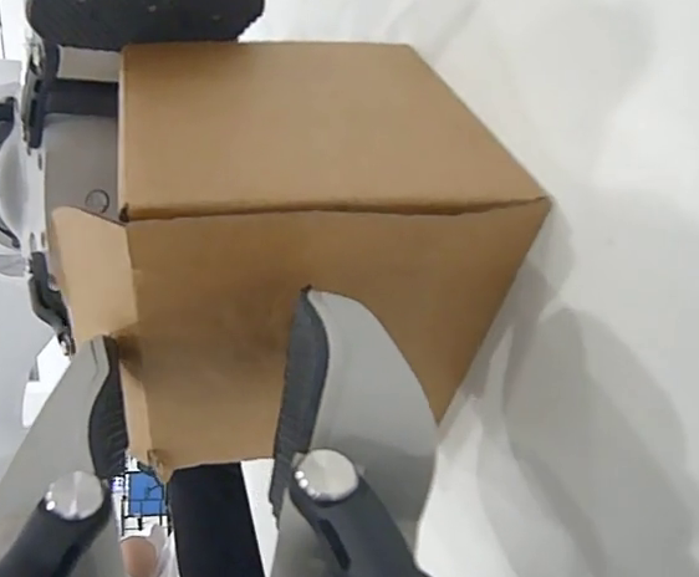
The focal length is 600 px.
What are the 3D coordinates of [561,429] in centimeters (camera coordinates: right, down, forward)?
(3.7, 2.5, 11.1)

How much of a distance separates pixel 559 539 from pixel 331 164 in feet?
0.261

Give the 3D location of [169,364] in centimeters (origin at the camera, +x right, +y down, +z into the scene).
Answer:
(-3.7, 1.5, 11.6)

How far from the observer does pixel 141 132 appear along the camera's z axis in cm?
11.3

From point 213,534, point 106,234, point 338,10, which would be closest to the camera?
point 106,234

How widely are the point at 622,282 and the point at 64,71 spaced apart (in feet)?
0.494

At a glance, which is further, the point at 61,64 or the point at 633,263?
the point at 61,64

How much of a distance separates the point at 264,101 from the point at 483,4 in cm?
5.0

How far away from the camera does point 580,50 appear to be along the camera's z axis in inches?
4.16

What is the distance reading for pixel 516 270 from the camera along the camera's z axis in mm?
125

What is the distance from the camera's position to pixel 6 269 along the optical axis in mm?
325

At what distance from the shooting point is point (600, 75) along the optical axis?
0.102 meters

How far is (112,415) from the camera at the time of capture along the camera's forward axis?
4.04 inches

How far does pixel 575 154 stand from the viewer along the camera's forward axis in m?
0.108

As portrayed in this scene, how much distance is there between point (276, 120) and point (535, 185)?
5.1 cm

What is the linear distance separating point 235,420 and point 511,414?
5.9 cm

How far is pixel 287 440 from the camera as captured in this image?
10.0cm

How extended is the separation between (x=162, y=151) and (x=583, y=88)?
0.072 m

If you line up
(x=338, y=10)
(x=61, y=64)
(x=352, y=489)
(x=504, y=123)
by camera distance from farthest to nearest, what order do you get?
(x=338, y=10), (x=61, y=64), (x=504, y=123), (x=352, y=489)

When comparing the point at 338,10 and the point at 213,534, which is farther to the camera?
the point at 213,534

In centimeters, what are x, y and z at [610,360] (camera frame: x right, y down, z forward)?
(4.0, 1.1, 10.0)

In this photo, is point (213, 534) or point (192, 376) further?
point (213, 534)

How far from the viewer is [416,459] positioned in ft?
0.303
